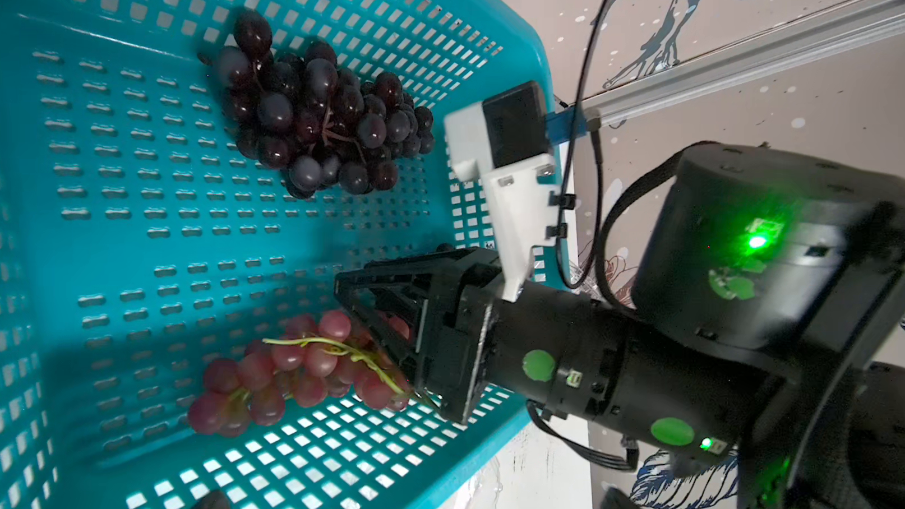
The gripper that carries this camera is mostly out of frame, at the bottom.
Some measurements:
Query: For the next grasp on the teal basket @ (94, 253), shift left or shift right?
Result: left
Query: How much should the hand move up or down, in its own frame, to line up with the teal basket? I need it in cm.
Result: up 2.5
